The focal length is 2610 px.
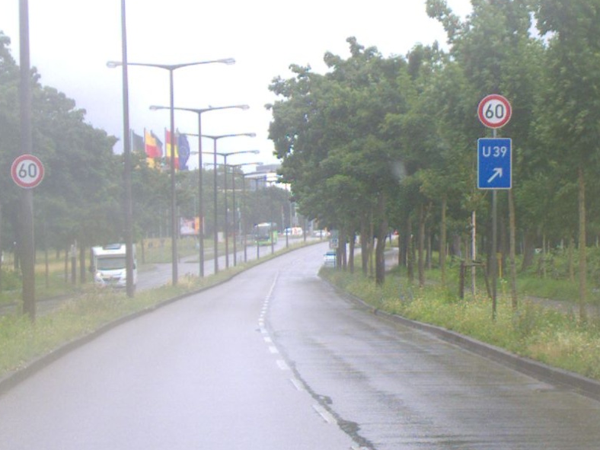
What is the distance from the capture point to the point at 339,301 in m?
47.0

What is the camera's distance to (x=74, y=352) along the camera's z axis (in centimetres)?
3931

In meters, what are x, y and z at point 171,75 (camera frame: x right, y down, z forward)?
(-2.30, -2.66, 46.90)

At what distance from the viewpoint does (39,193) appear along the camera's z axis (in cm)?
4676

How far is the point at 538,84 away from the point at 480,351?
5580 mm

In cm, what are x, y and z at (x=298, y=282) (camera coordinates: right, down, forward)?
(-3, 103, 4701)

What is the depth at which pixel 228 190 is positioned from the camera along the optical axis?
47007 mm

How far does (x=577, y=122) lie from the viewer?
1607 inches

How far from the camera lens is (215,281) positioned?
154 feet

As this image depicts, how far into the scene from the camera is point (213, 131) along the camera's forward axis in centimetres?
4696

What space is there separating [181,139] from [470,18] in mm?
6982

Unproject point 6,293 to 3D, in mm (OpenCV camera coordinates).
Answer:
(-5261, 1221, 46576)

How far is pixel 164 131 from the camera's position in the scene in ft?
154

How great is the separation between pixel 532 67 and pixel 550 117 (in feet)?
3.48

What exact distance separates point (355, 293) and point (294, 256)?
50.8 inches

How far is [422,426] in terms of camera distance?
1859 inches
